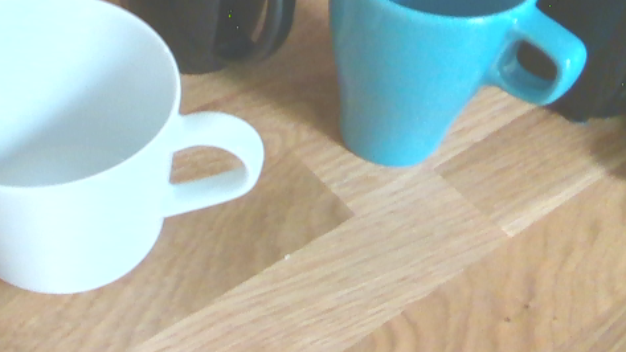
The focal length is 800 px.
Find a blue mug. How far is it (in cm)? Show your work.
Pixel: (438, 46)
Edge pixels: (334, 48), (584, 48)
Size in pixels = 584 - 334 = 250 px
Actual size: about 9.7 cm
Depth = focal length * actual size / size in pixels = 800 * 9.7 / 250 = 31.0 cm
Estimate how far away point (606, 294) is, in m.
0.352
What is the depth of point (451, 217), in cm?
37.0
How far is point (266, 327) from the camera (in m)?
0.329
